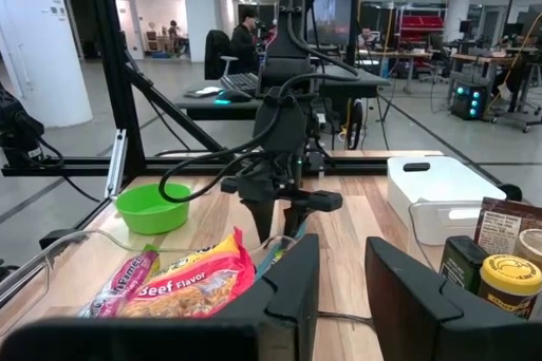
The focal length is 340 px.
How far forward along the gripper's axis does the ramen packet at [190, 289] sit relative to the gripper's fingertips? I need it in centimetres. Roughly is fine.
13
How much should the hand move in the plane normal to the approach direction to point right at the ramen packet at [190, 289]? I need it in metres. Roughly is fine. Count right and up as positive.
[-0.11, -0.11]
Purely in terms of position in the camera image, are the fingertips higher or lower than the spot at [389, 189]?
lower
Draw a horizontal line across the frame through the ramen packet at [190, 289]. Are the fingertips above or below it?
above
